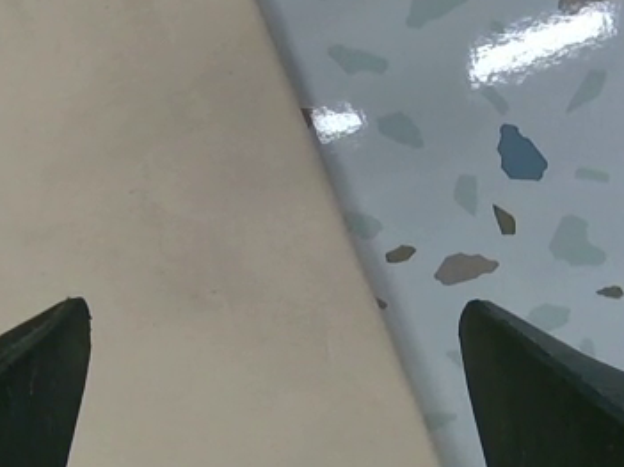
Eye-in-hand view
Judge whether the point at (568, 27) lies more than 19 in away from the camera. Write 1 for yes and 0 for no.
0
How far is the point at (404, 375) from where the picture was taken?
Estimated at 10.4 in.
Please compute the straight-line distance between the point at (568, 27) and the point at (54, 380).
I get 6.7 in.
